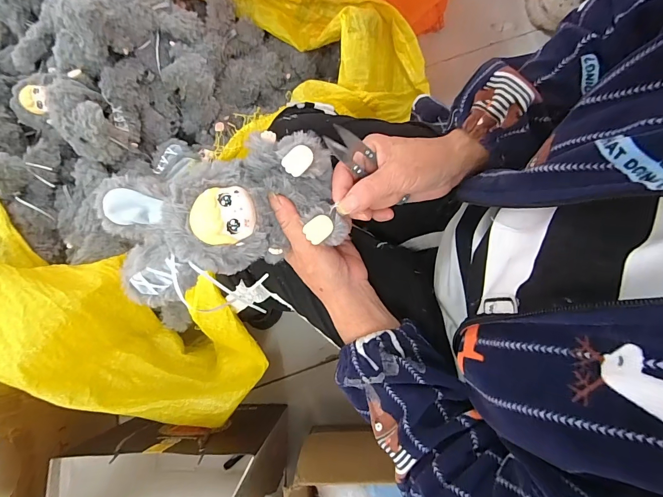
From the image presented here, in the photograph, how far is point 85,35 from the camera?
588 millimetres

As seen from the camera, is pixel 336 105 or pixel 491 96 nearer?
pixel 491 96

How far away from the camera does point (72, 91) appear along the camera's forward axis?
56.9 cm

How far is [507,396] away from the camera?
211 mm

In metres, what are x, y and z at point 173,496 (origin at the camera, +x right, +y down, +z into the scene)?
(-0.268, 0.420, 0.600)

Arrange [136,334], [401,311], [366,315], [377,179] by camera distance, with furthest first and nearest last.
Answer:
[136,334] → [401,311] → [366,315] → [377,179]

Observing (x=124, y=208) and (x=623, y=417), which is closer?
(x=623, y=417)

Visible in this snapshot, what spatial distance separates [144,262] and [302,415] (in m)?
0.585

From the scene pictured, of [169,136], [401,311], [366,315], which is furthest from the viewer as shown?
[169,136]

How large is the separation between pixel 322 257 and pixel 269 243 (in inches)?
1.94

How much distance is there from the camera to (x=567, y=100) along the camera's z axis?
29.9 centimetres

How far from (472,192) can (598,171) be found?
0.319ft

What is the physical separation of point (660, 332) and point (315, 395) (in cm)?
75.9

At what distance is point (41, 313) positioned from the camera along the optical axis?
1.650 ft

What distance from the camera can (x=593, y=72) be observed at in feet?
0.937

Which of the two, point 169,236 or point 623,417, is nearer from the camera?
point 623,417

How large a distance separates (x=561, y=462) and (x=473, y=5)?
3.507 ft

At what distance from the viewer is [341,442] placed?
566mm

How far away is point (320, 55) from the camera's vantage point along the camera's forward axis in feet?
2.701

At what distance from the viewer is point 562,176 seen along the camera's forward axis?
21.8cm

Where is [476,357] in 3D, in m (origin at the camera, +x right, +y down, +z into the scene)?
(0.096, 0.072, 0.236)

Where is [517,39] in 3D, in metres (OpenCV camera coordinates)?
(0.480, -0.541, 0.915)

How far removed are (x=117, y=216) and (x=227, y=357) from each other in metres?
0.361
